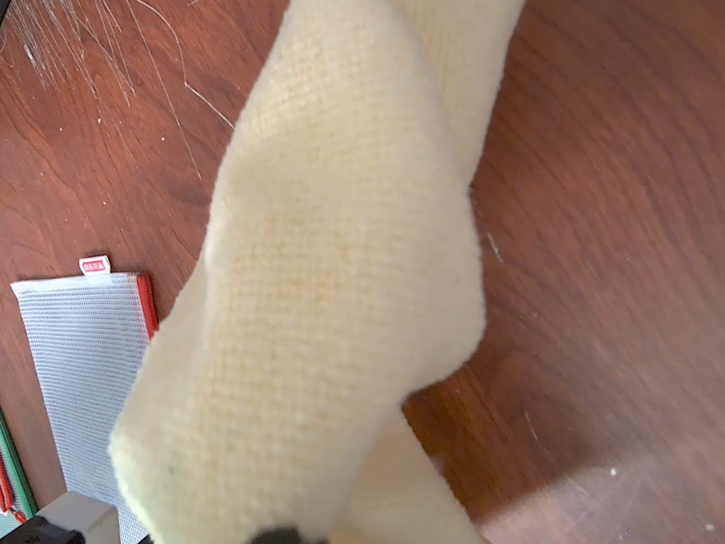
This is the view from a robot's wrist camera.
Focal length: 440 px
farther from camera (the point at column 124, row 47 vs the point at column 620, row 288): the point at column 124, row 47
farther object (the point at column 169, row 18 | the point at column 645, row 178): the point at column 169, row 18
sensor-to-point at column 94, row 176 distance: 24 cm
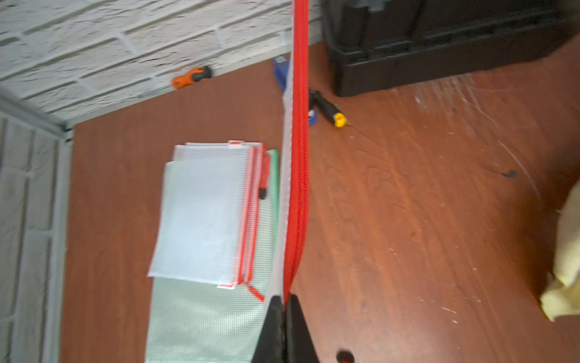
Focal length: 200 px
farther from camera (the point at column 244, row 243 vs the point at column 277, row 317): the point at column 244, row 243
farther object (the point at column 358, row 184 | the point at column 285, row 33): the point at column 285, row 33
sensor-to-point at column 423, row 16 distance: 30 cm
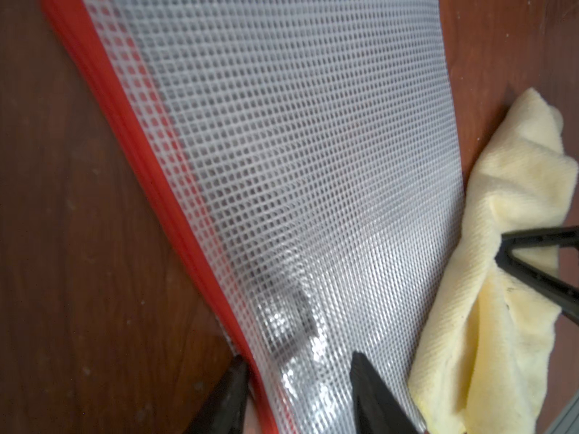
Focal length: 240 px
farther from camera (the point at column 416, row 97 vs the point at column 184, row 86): the point at column 416, row 97
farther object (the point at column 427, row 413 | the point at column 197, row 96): the point at column 427, row 413
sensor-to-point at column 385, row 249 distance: 13 cm
